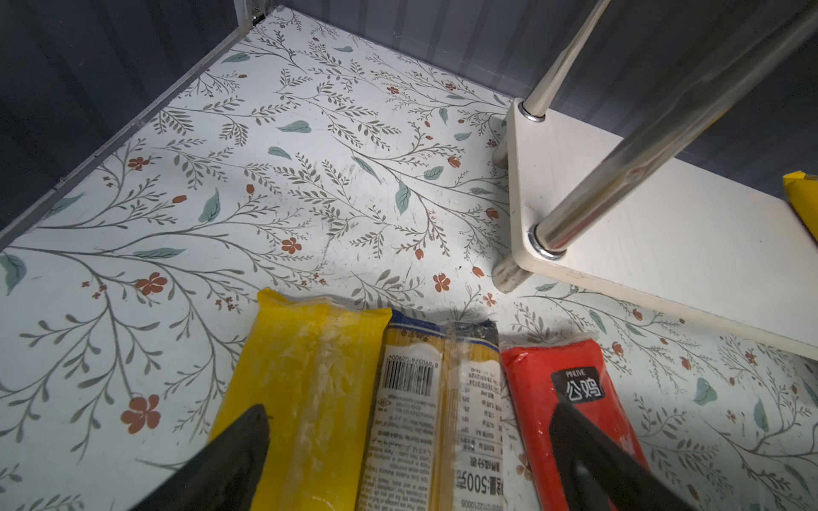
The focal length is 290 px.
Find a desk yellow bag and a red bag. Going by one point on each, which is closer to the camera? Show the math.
Desk yellow bag: at (308, 360), depth: about 16.9 cm
Red bag: at (566, 371), depth: about 20.7 cm
Compare the depths: 16.9 < 20.7
Answer: desk yellow bag
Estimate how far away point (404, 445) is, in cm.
16.5
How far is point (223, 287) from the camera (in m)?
0.203
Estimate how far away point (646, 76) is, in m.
0.428
